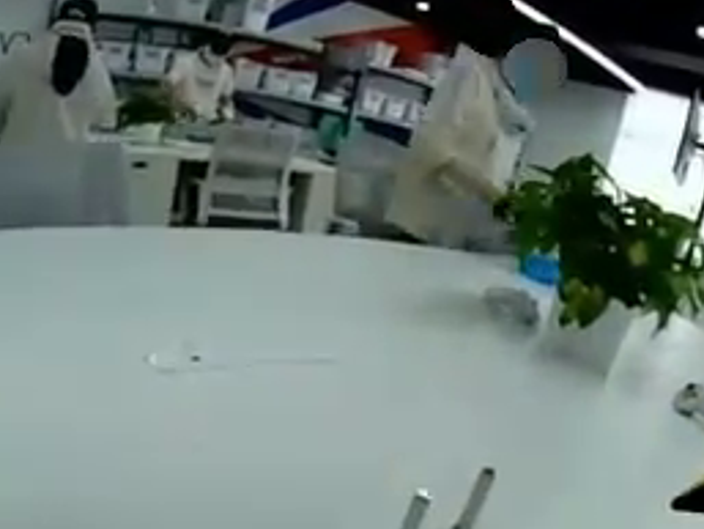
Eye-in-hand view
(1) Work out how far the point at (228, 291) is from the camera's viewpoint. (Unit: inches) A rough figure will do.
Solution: 33 in.
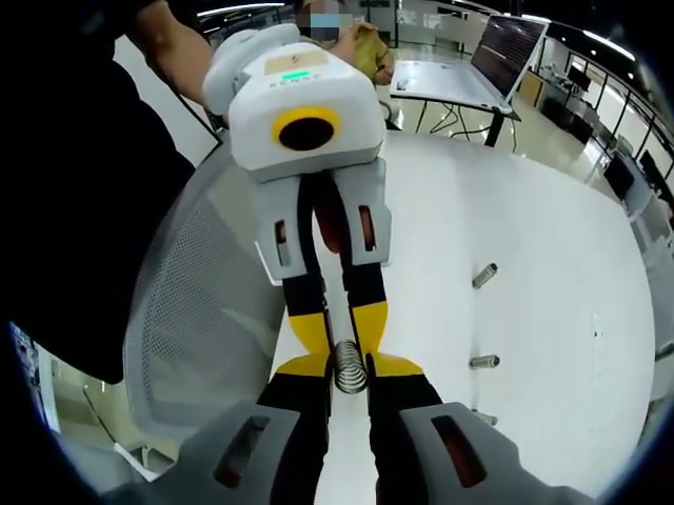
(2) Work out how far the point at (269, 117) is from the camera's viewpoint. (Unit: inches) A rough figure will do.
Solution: 3 in.
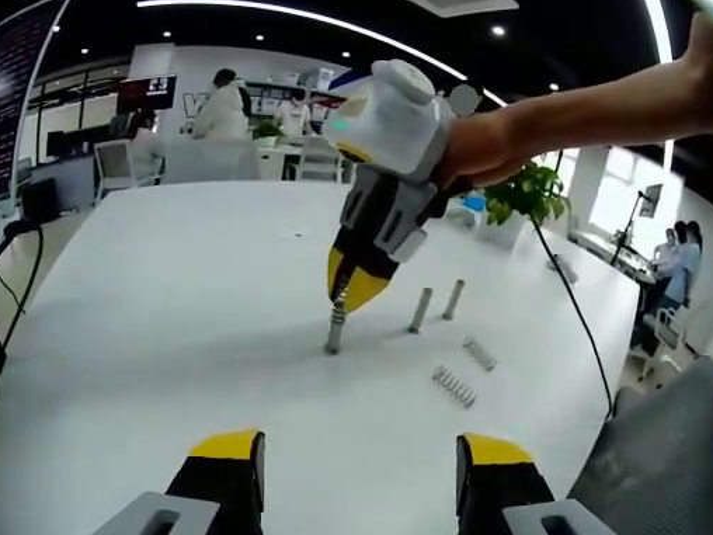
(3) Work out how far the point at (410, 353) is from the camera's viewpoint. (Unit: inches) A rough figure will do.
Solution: 13 in.
